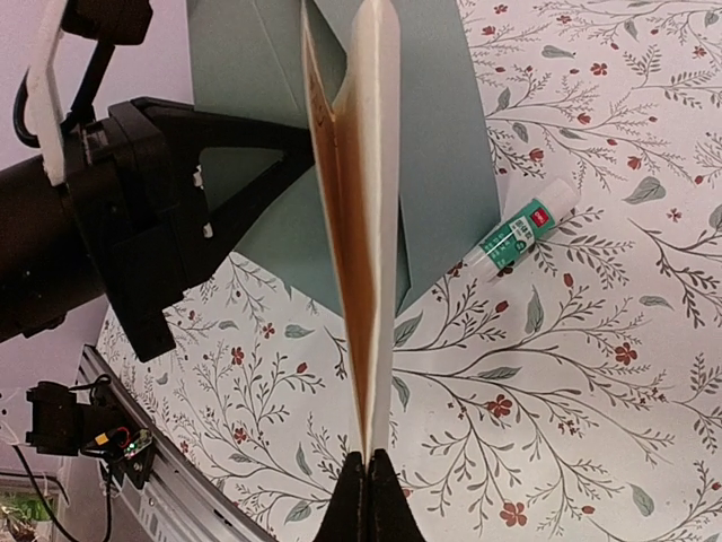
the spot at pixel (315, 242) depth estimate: 18.8 centimeters.
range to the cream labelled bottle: Not visible.
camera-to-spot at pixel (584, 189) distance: 24.1 centimeters.
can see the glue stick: Yes.
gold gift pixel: Not found.
